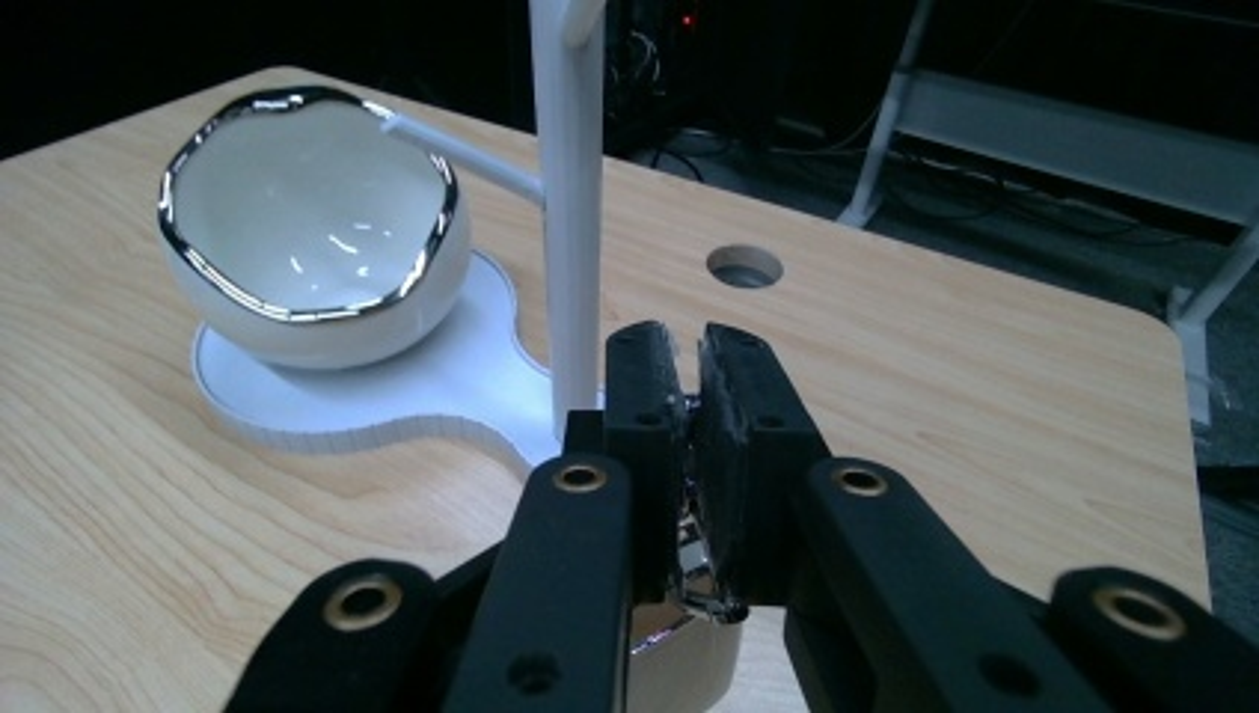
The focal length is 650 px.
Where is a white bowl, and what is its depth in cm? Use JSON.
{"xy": [313, 215], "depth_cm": 33.7}
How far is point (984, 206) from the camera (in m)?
1.707
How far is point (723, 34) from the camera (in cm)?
171.4
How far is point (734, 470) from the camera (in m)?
0.080
